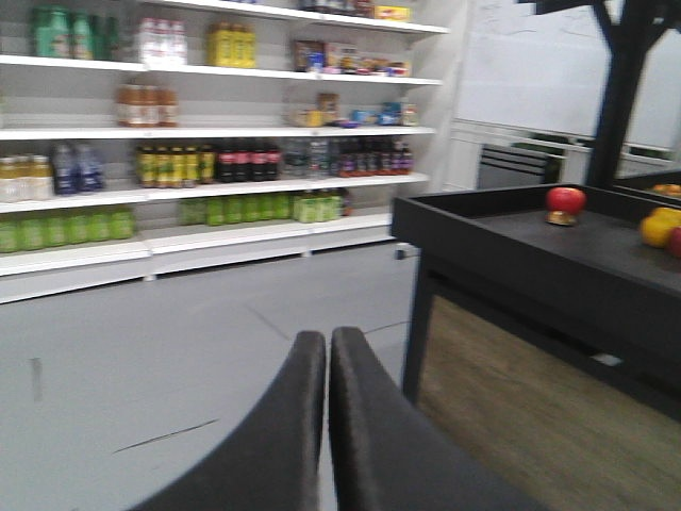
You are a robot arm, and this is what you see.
<question>What is the distance between the camera and the bottles located at (245, 162)? (Unit: feet)</question>
<answer>9.4 ft</answer>
<question>How far off is the shelves located at (213, 132) from whoever took this picture? (Unit: feet)</question>
<answer>8.7 ft</answer>
<question>Which of these is closer to the viewer: the point at (507, 54) or the point at (347, 59)?</question>
<answer>the point at (507, 54)</answer>
<question>How far into the scene is the point at (189, 237), counting from the camera? (Unit: feet)</question>
<answer>9.0 ft</answer>
<question>the depth at the point at (18, 60)? (Unit: feet)</question>
<answer>6.9 ft</answer>
<question>I'd like the distance from the camera to the point at (158, 218). (Unit: feet)</question>
<answer>9.5 ft</answer>
